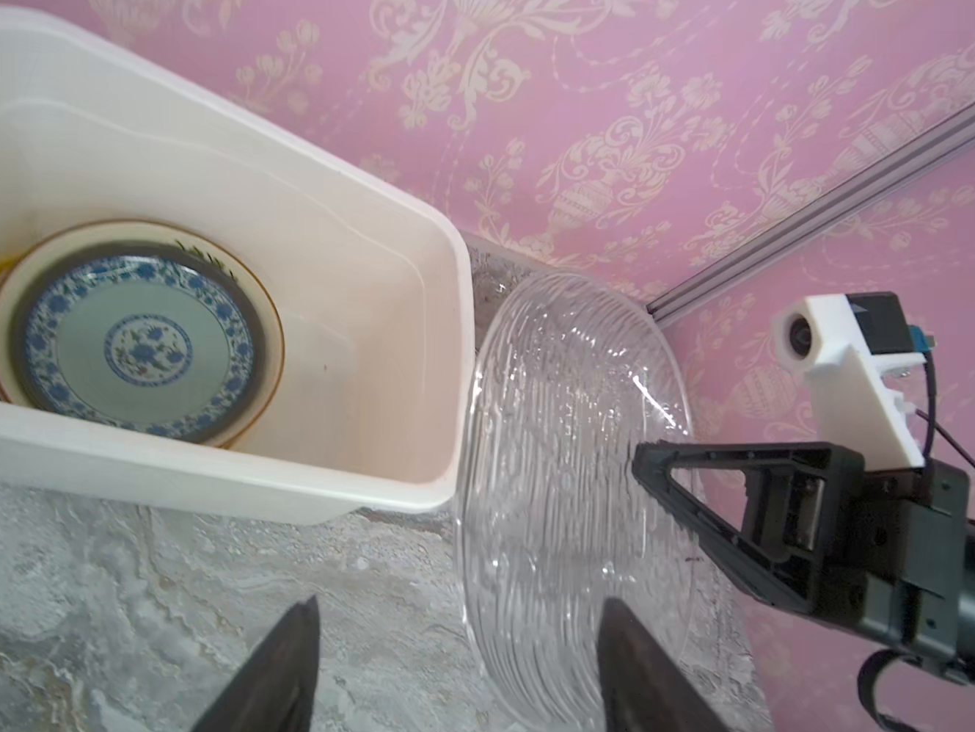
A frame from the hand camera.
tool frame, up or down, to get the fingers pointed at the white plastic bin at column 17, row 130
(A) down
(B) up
B

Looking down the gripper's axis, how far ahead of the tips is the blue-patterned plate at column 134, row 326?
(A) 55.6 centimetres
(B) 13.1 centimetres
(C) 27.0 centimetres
C

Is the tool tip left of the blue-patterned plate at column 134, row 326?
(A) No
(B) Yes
A

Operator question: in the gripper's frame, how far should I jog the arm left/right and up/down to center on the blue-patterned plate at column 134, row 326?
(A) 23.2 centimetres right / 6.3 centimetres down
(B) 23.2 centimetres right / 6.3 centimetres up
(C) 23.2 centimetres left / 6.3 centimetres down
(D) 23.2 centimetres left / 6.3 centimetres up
C

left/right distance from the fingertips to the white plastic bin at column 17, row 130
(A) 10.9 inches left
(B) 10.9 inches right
A

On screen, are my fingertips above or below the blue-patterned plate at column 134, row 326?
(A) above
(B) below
B

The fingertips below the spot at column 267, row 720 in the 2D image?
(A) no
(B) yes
A

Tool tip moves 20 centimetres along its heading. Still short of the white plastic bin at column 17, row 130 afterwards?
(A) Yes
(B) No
A

